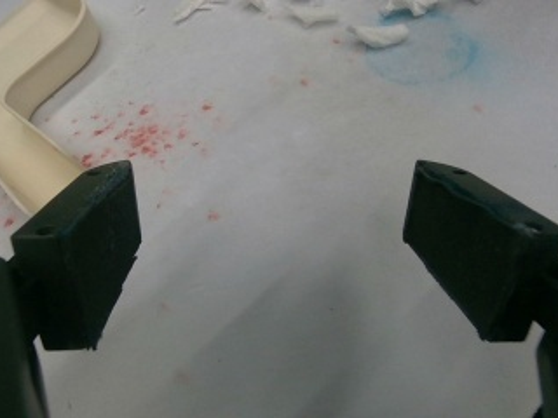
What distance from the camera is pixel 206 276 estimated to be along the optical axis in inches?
5.32

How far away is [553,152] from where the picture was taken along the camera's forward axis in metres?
0.138

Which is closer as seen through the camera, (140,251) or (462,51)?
(140,251)

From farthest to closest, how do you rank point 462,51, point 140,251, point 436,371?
point 462,51 > point 140,251 > point 436,371

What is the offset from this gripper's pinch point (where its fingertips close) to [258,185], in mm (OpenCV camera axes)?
(-5, -5, 42)

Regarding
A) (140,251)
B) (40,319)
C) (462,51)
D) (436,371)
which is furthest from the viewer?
(462,51)

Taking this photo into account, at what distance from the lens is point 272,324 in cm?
12.4

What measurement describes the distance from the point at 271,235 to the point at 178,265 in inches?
1.42

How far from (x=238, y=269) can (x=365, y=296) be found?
4.4 centimetres

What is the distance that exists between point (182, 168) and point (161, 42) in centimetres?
8.9

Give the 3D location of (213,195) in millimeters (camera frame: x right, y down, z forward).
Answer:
(-27, -5, 151)

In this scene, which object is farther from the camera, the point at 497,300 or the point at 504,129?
the point at 504,129

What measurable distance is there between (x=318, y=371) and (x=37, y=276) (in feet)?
0.271

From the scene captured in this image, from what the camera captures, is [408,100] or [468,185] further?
[408,100]

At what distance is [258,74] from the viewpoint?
0.180 metres

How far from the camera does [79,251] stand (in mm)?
73

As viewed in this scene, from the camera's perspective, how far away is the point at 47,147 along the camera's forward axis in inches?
6.13

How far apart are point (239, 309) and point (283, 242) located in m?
0.028

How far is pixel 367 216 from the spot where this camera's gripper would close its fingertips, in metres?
0.045

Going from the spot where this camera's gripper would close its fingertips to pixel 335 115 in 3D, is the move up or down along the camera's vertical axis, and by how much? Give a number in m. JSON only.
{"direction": "up", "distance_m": 0.035}

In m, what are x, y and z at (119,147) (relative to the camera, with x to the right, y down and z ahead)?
(-0.075, -0.029, 0.172)

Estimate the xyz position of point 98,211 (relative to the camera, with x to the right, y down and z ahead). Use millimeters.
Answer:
(-40, 1, 81)

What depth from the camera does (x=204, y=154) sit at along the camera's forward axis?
16.2cm

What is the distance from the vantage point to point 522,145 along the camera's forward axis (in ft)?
0.463

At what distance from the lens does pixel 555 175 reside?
0.440 ft

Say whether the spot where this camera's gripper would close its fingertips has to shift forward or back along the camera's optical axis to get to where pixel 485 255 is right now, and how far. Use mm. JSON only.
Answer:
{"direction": "back", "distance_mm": 28}
